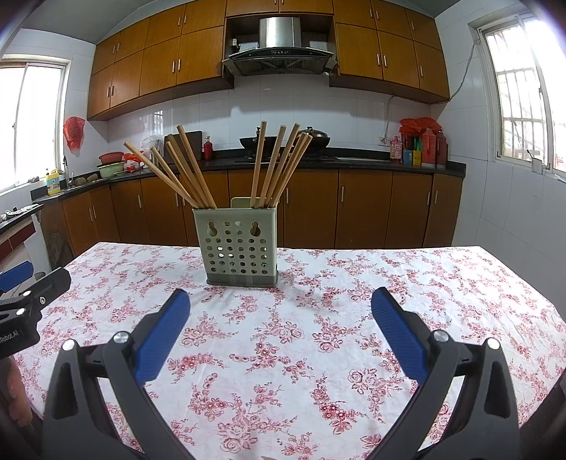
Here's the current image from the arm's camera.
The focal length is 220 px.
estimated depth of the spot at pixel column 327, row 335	26 cm
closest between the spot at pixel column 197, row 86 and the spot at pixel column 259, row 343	The spot at pixel column 259, row 343
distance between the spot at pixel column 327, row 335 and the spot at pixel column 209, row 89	208 cm
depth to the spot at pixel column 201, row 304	32 cm
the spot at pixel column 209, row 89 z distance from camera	161 cm
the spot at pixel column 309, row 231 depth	156 cm
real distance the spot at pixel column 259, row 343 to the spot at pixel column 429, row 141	195 cm
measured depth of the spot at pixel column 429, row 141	144 cm
